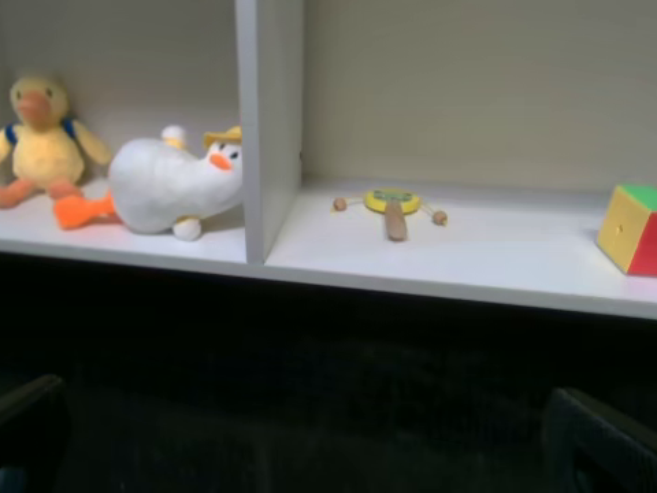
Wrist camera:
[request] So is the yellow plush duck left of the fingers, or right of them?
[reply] Left.
